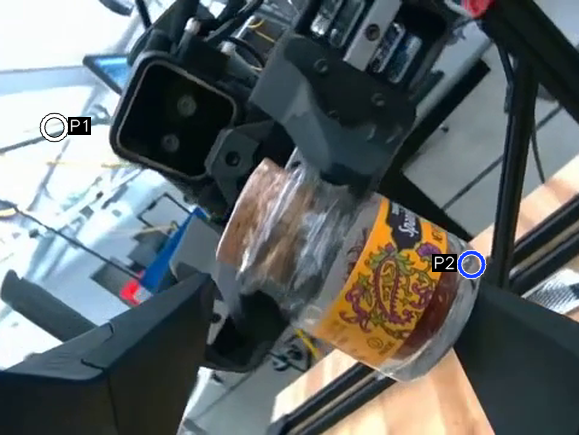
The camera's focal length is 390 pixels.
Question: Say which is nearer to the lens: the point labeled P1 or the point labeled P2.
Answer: point labeled P2

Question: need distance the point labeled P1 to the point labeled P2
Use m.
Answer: 4.46

